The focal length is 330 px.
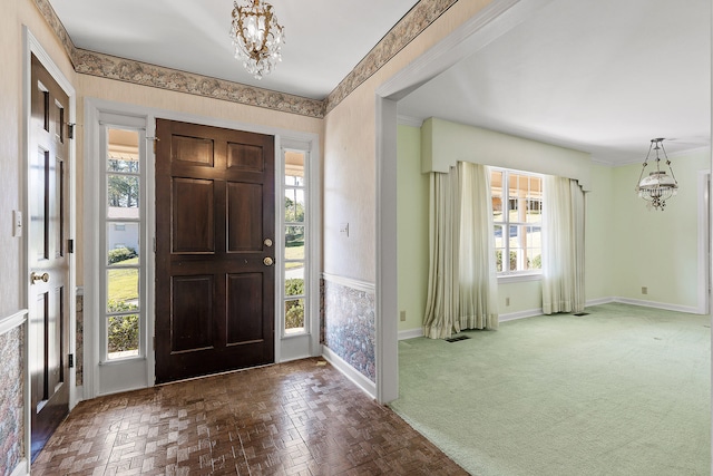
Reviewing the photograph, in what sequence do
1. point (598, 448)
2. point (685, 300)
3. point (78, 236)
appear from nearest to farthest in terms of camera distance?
1. point (598, 448)
2. point (78, 236)
3. point (685, 300)

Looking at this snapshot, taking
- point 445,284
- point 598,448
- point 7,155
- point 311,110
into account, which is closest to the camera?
point 7,155

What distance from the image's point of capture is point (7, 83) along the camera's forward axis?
5.18ft

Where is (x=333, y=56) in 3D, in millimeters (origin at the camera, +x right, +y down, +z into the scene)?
(-184, -1459, 2635)

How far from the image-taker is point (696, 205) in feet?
17.4

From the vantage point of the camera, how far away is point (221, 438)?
2.02m

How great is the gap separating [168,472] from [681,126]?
646 centimetres

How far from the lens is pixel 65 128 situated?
91.7 inches

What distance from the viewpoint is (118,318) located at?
2.73m

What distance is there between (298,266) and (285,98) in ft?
5.64

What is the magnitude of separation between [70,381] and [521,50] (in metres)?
4.22

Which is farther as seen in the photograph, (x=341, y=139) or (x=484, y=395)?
(x=341, y=139)

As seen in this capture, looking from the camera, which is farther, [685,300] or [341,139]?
[685,300]

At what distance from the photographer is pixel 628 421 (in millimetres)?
2188

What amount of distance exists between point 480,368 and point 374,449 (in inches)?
62.8

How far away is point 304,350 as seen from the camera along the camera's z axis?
3.42m

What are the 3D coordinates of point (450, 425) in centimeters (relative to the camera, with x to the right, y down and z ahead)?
(62, 123, 216)

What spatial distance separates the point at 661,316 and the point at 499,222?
304 centimetres

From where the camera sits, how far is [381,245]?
2477 mm

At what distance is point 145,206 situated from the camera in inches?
108

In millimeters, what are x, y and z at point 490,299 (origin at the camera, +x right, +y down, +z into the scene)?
(1811, 826, 4422)

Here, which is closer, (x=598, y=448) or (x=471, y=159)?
(x=598, y=448)

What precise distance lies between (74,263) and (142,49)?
171 centimetres
